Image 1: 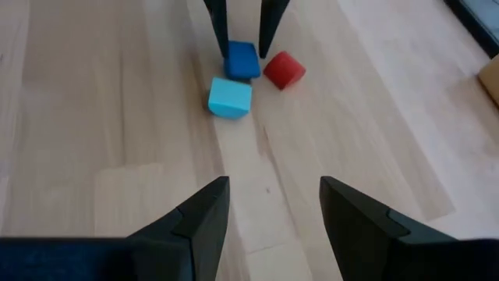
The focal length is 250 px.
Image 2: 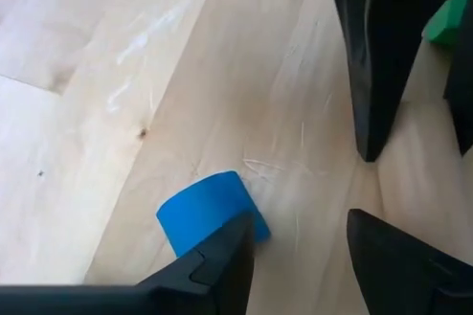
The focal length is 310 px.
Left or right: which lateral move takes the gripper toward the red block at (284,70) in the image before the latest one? right
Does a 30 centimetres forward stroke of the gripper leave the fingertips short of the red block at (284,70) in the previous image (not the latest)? no
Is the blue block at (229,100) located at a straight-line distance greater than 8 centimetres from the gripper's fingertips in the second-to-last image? yes
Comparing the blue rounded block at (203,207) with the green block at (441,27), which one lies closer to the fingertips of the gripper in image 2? blue rounded block
